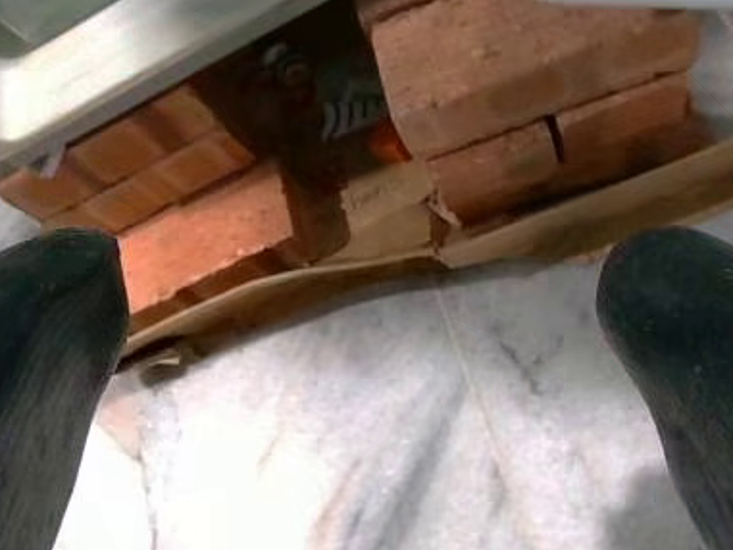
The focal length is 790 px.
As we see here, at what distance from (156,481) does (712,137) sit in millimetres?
584

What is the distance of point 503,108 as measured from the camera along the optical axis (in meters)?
0.56

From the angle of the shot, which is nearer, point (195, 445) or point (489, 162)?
point (489, 162)

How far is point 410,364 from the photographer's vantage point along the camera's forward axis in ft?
2.29

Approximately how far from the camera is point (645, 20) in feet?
1.68

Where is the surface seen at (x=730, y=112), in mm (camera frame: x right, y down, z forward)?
(311, -140, 677)

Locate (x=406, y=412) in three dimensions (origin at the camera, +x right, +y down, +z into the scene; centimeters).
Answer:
(3.3, 11.8, 68.3)

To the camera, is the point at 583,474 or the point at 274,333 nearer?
the point at 583,474

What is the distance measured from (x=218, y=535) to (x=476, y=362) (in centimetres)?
27.5

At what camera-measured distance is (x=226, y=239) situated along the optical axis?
725 mm

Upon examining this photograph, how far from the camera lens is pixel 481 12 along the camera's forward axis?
21.93 inches

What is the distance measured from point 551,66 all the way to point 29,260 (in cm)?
50.1

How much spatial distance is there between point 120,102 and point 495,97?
295 mm

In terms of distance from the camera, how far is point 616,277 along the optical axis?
0.10 metres

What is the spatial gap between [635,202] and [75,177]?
0.48 m

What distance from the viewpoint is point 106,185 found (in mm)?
707

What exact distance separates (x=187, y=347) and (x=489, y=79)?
404 millimetres

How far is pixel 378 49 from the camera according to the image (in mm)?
579

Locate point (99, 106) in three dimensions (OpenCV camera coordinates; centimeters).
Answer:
(-21.5, -13.4, 60.6)

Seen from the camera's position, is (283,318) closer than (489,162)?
No

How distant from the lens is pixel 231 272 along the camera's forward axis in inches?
28.39
